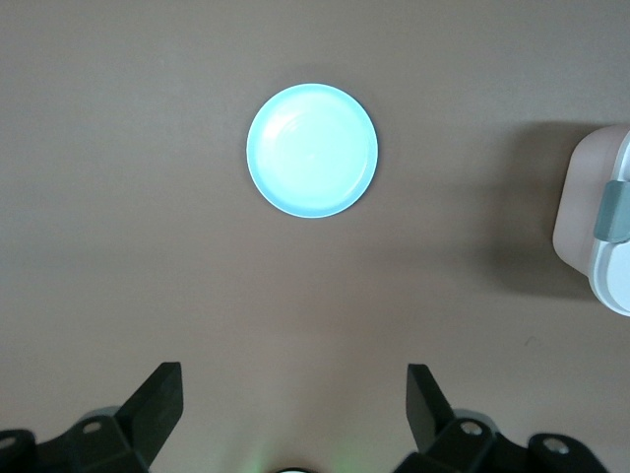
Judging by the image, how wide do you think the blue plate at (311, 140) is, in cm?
Looks like 18.5 cm.

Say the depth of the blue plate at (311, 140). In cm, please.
About 54.2 cm.

